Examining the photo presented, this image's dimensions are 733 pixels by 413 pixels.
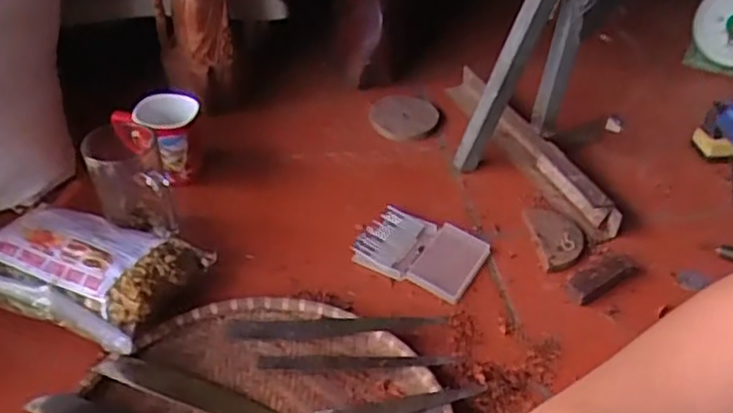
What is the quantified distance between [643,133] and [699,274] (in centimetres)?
28.9

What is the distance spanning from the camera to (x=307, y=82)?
3.373ft

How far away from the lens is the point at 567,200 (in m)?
0.847

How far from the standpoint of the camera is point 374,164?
92.2 cm

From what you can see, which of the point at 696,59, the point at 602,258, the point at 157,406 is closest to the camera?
the point at 157,406

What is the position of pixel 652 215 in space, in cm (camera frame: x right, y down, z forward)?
(35.2, 1.1, 83.4)

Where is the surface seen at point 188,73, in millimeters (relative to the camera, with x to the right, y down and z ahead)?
(-251, -187, 984)

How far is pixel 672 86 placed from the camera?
41.70 inches

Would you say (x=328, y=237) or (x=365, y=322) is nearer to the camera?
(x=365, y=322)

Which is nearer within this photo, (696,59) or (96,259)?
(96,259)

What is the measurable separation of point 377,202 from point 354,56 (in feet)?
0.911

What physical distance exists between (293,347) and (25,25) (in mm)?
506

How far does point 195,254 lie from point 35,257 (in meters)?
0.150

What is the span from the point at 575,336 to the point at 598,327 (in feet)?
0.092

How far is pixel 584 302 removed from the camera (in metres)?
0.715

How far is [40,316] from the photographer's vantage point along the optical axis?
0.682 m

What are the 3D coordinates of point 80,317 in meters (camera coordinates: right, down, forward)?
(-0.266, 0.104, 0.651)

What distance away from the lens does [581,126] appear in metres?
0.940

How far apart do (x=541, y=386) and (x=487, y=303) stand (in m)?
0.112

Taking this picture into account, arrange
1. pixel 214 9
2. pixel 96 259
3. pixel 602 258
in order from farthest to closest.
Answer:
pixel 214 9 > pixel 602 258 > pixel 96 259

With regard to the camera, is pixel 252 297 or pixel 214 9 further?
pixel 214 9

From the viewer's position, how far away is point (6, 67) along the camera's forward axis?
80.1cm

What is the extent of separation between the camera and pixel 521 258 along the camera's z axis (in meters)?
0.775
